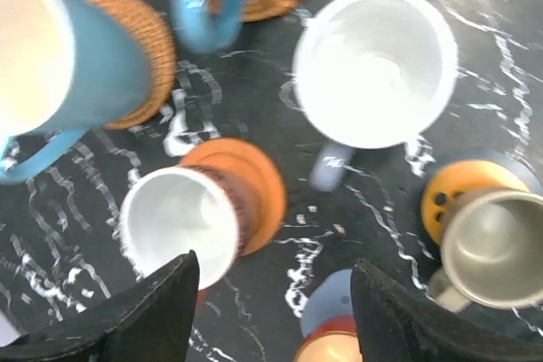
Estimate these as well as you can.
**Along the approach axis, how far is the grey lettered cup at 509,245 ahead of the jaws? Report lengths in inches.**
That'd be 3.0 in.

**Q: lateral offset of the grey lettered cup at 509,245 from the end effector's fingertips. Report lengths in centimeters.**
Best guess: 15.7 cm right.

